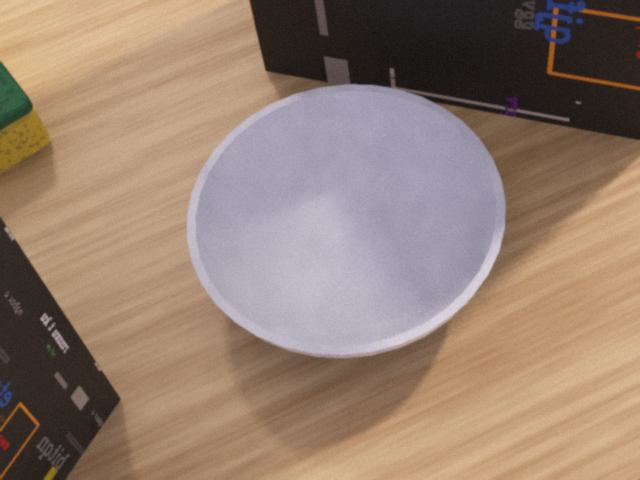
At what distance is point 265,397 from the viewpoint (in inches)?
14.68

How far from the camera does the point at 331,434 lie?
14.30 inches

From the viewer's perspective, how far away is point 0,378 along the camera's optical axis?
30.7cm

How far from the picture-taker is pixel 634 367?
0.364 metres

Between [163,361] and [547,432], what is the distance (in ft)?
0.432

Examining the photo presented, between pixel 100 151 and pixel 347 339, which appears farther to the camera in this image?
pixel 100 151

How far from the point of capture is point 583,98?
1.309 ft

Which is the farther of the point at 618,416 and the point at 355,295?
the point at 355,295

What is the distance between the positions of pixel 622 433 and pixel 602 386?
1.7 centimetres

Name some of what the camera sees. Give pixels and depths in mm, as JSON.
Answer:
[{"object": "bowl", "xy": [346, 220], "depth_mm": 401}]

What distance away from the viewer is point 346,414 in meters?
0.366

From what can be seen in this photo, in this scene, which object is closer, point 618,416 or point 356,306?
point 618,416

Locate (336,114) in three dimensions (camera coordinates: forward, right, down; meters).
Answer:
(0.403, 0.006, -0.046)

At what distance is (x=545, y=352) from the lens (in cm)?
37.0

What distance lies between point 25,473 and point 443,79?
20.4cm

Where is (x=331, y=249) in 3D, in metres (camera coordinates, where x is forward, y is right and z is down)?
(0.395, 0.004, 0.003)

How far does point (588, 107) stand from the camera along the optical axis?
0.402 metres

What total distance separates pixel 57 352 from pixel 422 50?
0.563 ft
